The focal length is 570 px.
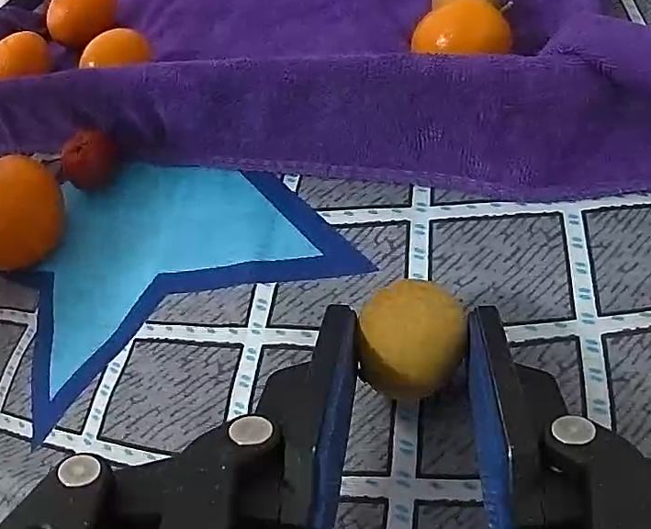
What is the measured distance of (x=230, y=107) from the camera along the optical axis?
171 mm

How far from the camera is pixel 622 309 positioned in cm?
12.4

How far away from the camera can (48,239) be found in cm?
18.3

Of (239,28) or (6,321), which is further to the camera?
(239,28)

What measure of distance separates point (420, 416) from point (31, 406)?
4.52 inches

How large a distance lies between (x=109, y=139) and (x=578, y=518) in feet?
0.63

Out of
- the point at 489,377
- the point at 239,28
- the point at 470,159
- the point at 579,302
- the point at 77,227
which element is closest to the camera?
the point at 489,377

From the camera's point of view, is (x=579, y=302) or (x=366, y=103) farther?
(x=366, y=103)

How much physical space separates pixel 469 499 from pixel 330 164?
0.344 feet

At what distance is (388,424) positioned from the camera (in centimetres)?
12.6

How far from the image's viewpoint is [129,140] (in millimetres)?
198

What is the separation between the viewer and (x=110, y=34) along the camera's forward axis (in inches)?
8.47

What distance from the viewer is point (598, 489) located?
6.5 centimetres

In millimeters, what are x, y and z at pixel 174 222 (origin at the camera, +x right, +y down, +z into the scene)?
(-50, -13, 183)

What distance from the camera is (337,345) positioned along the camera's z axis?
10.5cm

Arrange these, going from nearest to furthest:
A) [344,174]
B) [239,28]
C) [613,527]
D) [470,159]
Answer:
[613,527], [470,159], [344,174], [239,28]

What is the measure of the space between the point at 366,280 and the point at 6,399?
4.74 inches

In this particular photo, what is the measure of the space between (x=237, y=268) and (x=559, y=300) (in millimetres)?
90

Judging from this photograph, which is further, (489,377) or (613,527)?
(489,377)

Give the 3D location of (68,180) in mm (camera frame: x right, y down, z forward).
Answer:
(-106, -30, 212)

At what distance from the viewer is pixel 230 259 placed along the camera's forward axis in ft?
0.55

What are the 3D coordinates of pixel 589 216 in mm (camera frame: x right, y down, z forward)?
(71, -12, 141)

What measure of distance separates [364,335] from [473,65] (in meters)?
0.07
